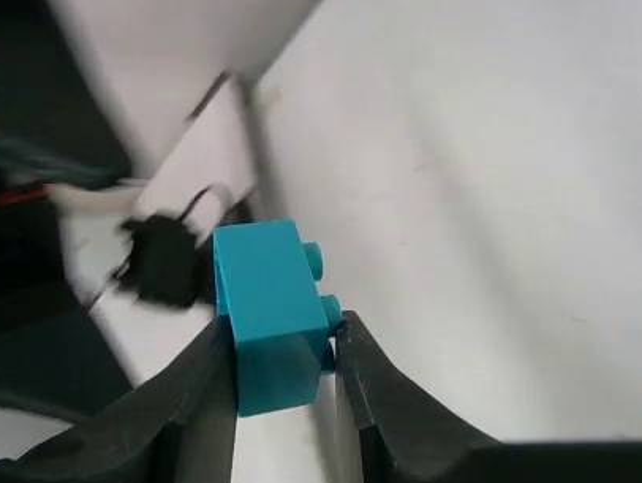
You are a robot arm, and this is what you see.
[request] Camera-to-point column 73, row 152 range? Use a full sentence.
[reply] As far as I can tell, point column 73, row 152 is 14 centimeters from the camera.
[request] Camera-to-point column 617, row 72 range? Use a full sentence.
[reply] As far as I can tell, point column 617, row 72 is 39 centimeters from the camera.
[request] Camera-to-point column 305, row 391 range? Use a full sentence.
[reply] As far as I can tell, point column 305, row 391 is 13 centimeters from the camera.
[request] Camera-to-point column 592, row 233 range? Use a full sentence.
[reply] As far as I can tell, point column 592, row 233 is 38 centimeters from the camera.
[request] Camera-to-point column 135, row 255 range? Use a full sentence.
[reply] As far as I can tell, point column 135, row 255 is 56 centimeters from the camera.
